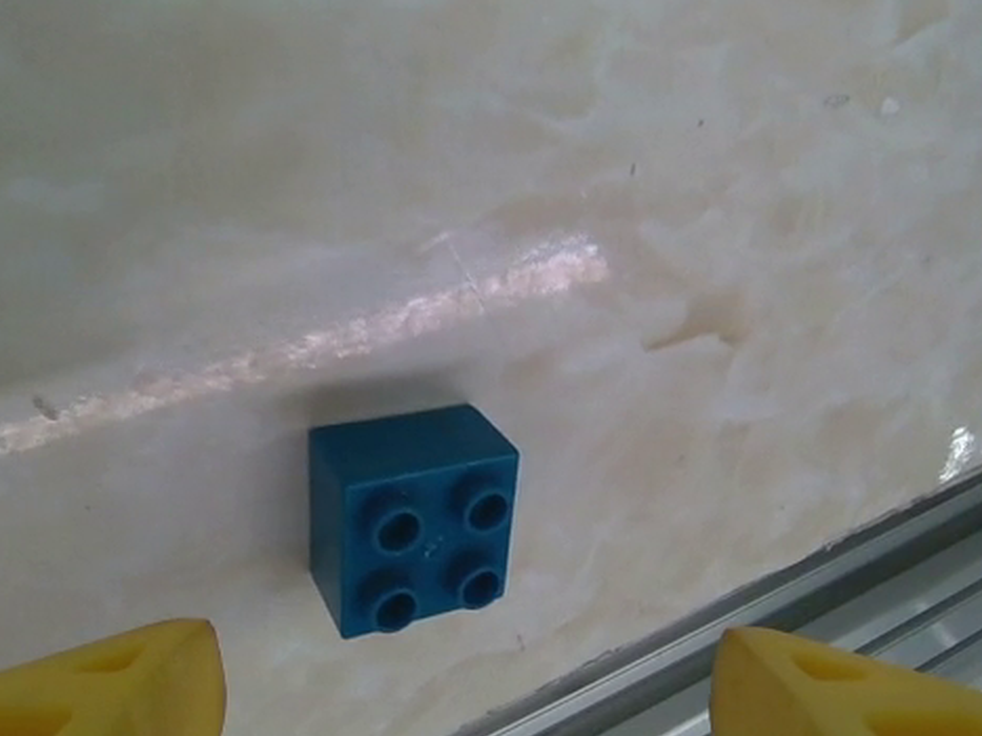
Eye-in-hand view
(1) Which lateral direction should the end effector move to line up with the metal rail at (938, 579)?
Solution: Right
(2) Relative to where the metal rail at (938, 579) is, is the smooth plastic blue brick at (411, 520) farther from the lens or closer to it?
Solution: Closer
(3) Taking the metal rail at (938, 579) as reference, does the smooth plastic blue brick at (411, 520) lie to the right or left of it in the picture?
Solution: Left
